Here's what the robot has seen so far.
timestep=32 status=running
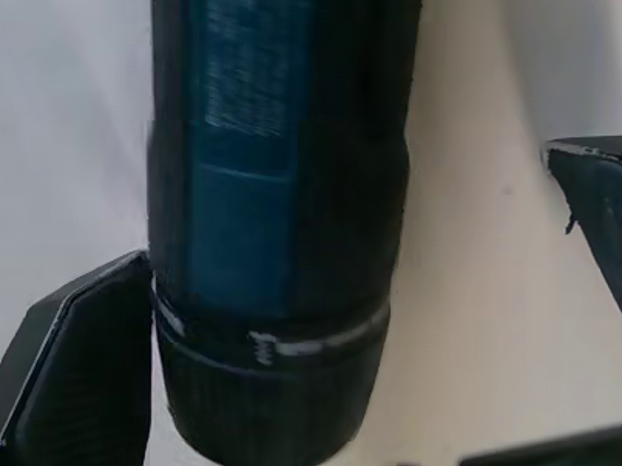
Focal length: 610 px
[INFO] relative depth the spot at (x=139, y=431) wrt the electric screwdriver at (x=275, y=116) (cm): 2.4
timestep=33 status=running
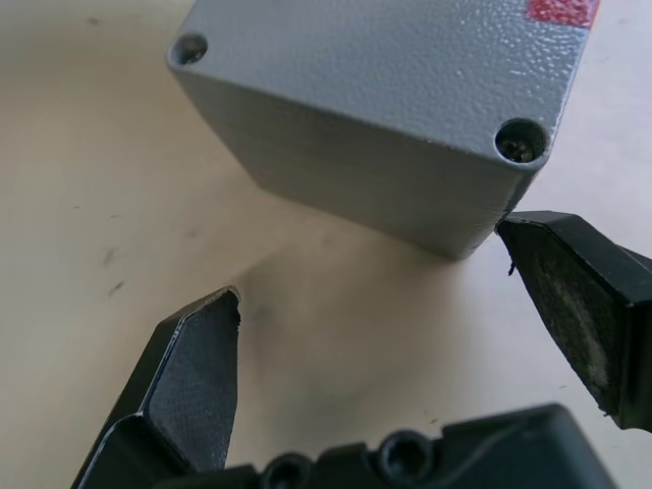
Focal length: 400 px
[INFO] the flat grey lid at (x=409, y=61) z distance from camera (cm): 7.1
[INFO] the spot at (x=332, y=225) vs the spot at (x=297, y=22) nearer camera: spot at (x=297, y=22)
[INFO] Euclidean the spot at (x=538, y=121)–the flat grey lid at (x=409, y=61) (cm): 2.4
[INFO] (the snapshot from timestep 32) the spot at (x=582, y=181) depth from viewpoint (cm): 8.9
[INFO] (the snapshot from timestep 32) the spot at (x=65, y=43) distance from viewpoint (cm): 9.8
